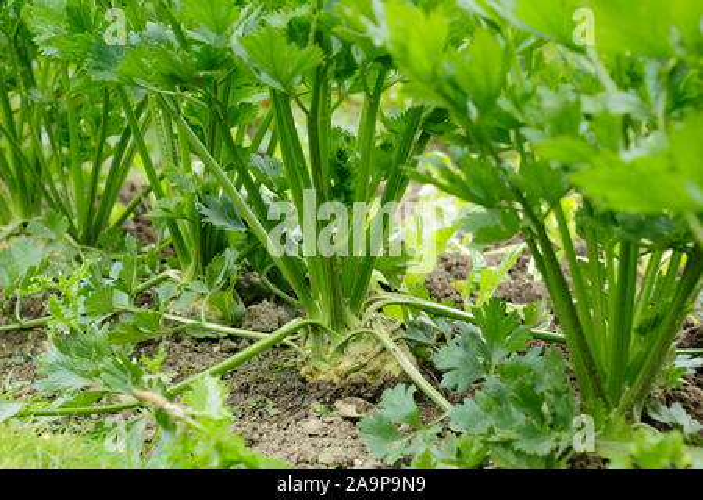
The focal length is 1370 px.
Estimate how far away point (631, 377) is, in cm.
129.3
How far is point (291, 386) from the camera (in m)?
1.515
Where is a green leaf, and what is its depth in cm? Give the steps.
Location: (277, 58)
Edges: (233, 41), (311, 69)
Apparent span = √((311 - 233)² + (69 - 41)²) = 83 px
Actual span ≈ 7.5 cm
Depth = focal length · actual span / apparent span = 1370 · 7.5 / 83 = 123.8 cm
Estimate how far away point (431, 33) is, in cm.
112.5
